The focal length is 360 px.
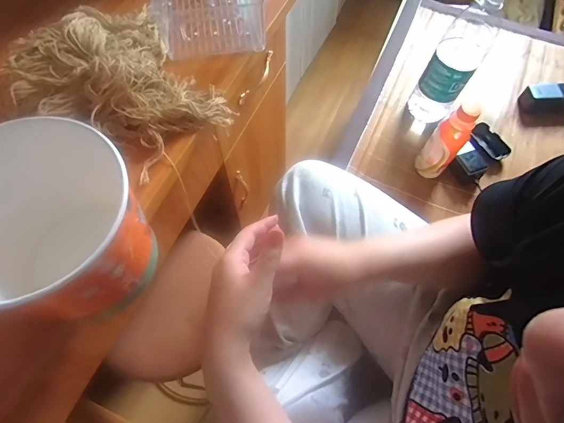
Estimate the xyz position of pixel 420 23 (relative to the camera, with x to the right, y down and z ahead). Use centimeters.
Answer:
(39.4, -53.6, 102.5)

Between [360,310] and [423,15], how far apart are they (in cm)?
90.5

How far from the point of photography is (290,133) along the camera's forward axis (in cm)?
143.6

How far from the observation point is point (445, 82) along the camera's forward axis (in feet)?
2.575

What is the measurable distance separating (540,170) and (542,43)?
0.908 m

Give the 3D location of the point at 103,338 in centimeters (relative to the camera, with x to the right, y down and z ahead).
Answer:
(-24.1, 17.1, 48.6)

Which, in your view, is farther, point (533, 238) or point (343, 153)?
point (343, 153)

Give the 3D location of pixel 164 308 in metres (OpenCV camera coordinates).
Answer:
(-0.207, 0.170, 0.634)

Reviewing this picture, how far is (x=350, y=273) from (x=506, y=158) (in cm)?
64.3

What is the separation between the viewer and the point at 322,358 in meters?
0.568

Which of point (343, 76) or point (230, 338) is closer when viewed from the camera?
point (230, 338)

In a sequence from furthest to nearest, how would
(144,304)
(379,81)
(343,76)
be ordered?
(343,76), (379,81), (144,304)

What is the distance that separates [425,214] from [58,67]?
72.5 centimetres

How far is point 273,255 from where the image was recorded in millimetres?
347

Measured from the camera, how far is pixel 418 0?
1.071m

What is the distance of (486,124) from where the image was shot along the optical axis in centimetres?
87.6

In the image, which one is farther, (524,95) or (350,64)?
(350,64)

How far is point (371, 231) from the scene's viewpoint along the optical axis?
554 millimetres

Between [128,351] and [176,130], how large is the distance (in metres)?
0.389

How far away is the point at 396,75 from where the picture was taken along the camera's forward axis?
95.5 cm

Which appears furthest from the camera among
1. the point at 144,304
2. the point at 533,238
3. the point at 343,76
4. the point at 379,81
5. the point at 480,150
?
the point at 343,76

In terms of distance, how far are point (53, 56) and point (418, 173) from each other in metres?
0.723

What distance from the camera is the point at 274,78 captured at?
754mm
